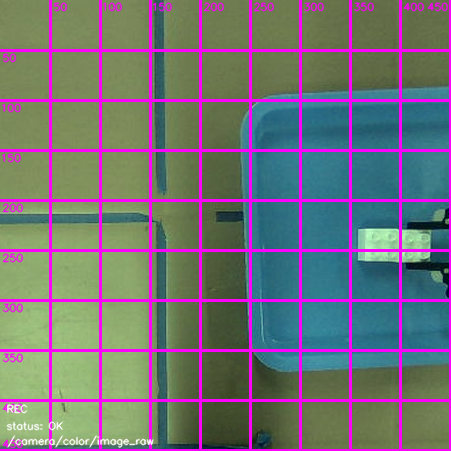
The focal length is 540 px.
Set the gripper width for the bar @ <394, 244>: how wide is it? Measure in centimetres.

3.3 cm

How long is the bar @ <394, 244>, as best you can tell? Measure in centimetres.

6.8 cm

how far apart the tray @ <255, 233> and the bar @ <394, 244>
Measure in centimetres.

13.9 cm

